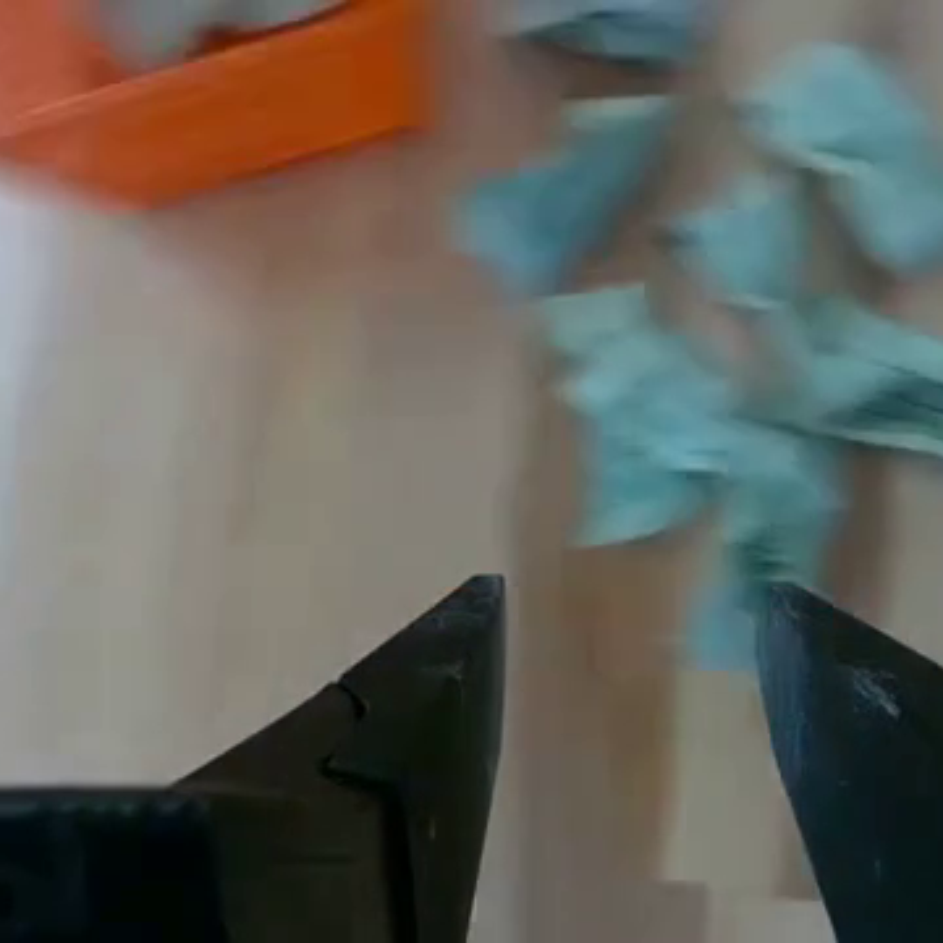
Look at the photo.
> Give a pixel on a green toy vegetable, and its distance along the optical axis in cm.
not in the image
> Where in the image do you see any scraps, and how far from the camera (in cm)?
column 771, row 446, 18.2 centimeters
